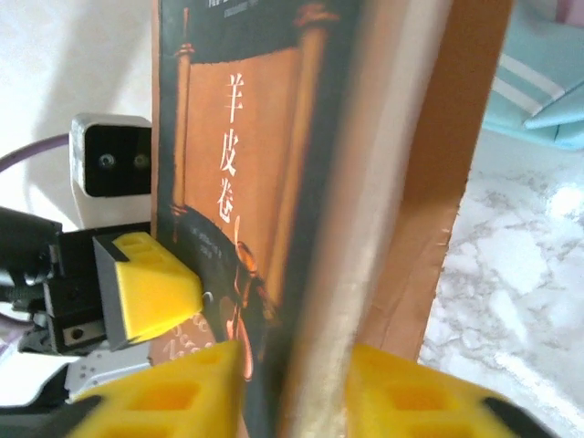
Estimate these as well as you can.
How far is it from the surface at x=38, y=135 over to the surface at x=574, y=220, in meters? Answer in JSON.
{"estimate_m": 0.677}
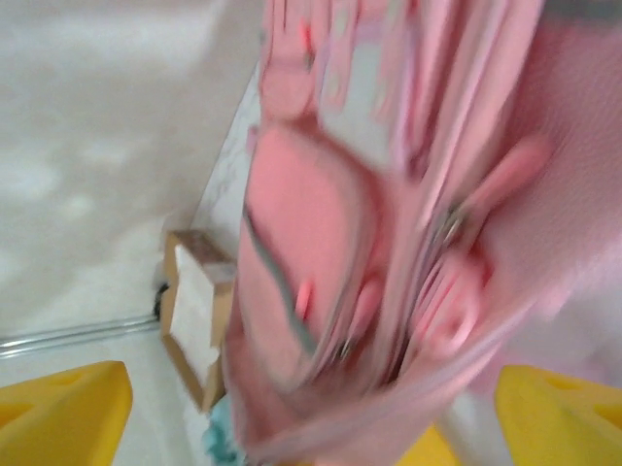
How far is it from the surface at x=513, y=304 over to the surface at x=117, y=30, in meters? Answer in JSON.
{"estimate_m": 0.434}
